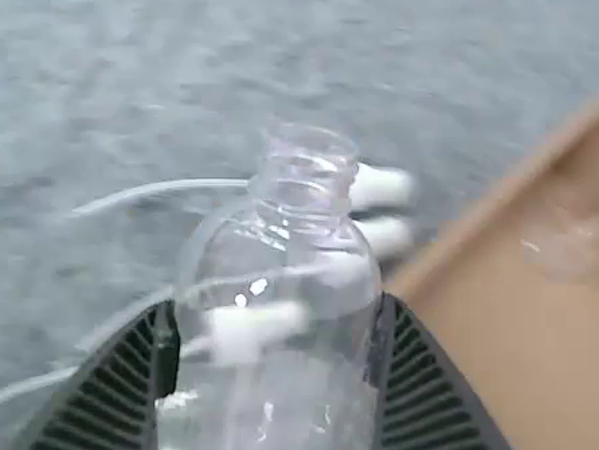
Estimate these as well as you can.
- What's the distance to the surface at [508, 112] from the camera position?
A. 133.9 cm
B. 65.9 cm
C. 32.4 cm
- C.
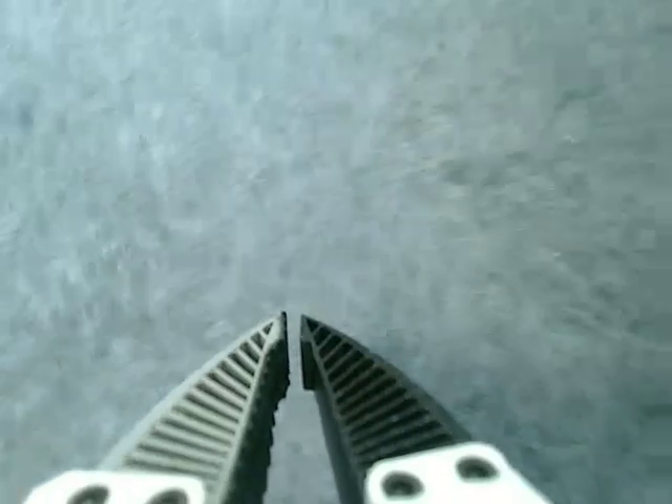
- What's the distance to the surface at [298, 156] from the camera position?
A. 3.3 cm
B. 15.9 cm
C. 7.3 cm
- B.
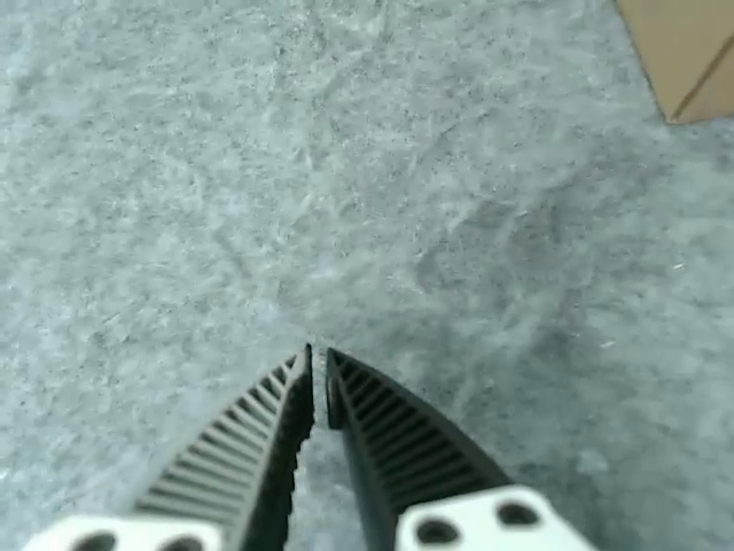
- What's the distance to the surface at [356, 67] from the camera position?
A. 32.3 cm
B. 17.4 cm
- B.
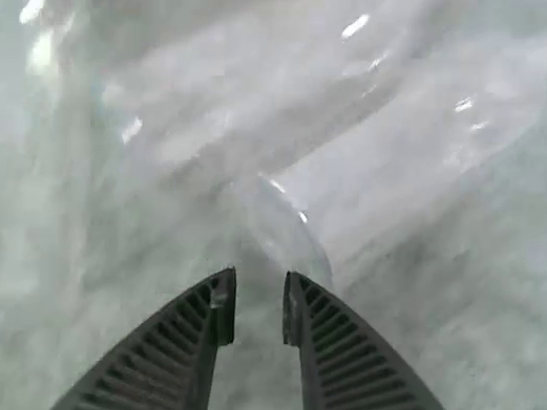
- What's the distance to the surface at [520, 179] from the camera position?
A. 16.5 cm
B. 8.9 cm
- A.
